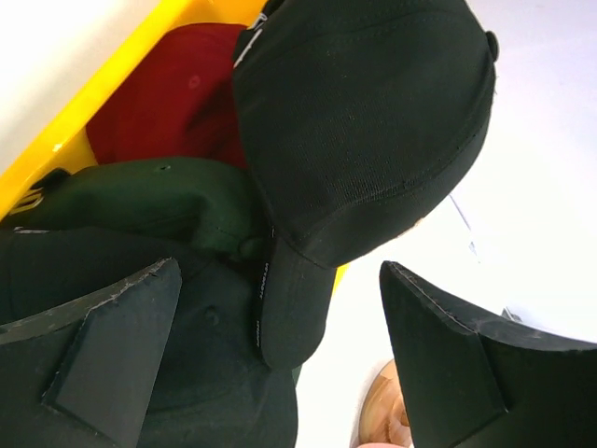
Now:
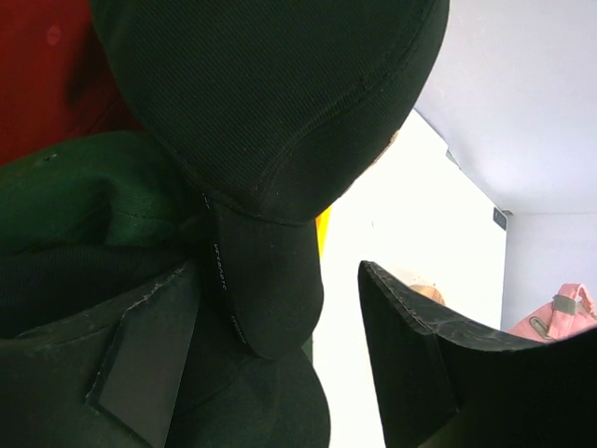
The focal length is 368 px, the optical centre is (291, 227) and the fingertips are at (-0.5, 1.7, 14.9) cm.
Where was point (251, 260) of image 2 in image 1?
[285, 283]
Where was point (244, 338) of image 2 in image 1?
[259, 342]
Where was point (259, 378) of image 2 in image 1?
[258, 384]
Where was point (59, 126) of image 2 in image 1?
[174, 143]
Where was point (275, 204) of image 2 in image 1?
[316, 248]
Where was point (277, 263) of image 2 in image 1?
[301, 292]
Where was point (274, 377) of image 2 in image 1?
[264, 387]
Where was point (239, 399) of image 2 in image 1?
[241, 398]
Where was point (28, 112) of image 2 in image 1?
[156, 128]
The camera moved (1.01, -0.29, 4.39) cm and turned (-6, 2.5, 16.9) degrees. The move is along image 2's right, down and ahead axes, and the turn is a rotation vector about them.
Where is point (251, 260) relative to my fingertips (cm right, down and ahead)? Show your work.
Same point in image 1: (285, 283)
Lens distortion: small
Without the rotation = (285, 283) rotated by (6, -2.5, -16.9) degrees = (280, 246)
Parallax in x = 280 − 251 = 29 px
Pixels from centre = 280 − 291 = -11 px
Depth = (focal length × move right − pixels from centre × move ahead) ÷ parallax = (368 × 1.01 − (-11) × 4.39) ÷ 29 = (371.68 − (-48.29)) ÷ 29 = 419.97 ÷ 29 = 14.5 cm
Right of the camera = (x − centre x) × depth ÷ focal length = (251 − 291) × 14.5 ÷ 368 = -1.6 cm
Down from the camera = (y − centre y) × depth ÷ focal length = (260 − 227) × 14.5 ÷ 368 = 1.3 cm
Offset = (right, down, depth) − fingertips = (-1.6, 1.3, 14.5) − (-0.5, 1.7, 14.9) = (-1.1, -0.4, -0.4) cm
Between the fingers? yes
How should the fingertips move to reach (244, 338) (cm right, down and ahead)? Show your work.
Same point in image 1: (259, 342)
Lens distortion: small
Without the rotation = (259, 342) rotated by (6, -2.5, -16.9) degrees = (273, 308)
Parallax in y = 308 − 338 = -30 px
Pixels from centre = 308 − 227 = 81 px
Depth = (focal length × move down − pixels from centre × move ahead) ÷ parallax = (368 × (-0.29) − 81 × 4.39) ÷ (-30) = (-106.72 − 355.59) ÷ (-30) = -462.31 ÷ (-30) = 15.4 cm
Right of the camera = (x − centre x) × depth ÷ focal length = (244 − 291) × 15.4 ÷ 368 = -2.0 cm
Down from the camera = (y − centre y) × depth ÷ focal length = (338 − 227) × 15.4 ÷ 368 = 4.6 cm
Offset = (right, down, depth) − fingertips = (-2.0, 4.6, 15.4) − (-0.5, 1.7, 14.9) = (-1.5, 2.9, 0.5) cm
Between the fingers? no
